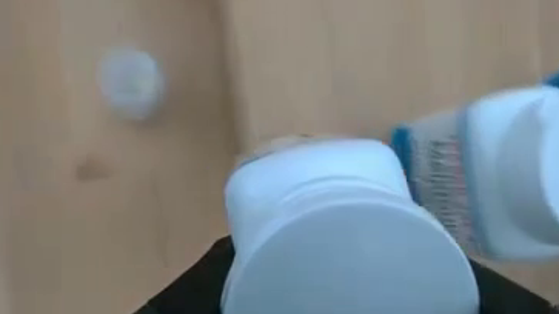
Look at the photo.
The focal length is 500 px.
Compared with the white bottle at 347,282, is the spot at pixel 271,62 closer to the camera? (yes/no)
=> No
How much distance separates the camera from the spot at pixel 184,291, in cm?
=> 7.6cm
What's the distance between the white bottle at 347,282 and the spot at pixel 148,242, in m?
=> 0.264m
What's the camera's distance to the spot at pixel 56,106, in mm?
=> 308mm
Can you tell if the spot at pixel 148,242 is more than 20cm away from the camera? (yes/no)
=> Yes
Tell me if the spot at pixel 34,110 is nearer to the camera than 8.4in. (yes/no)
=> No
